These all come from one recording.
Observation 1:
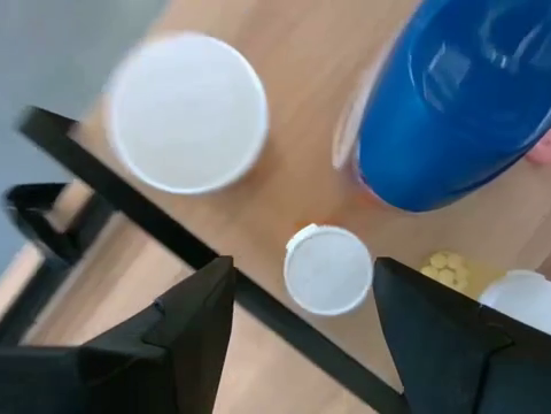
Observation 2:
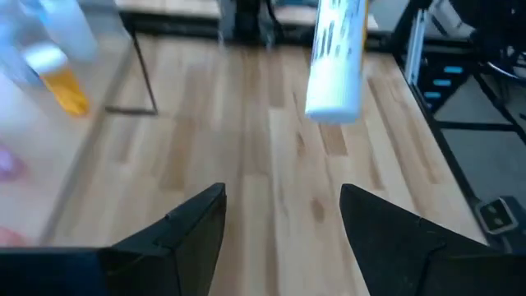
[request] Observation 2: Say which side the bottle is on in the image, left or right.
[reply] left
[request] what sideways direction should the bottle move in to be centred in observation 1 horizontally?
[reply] left
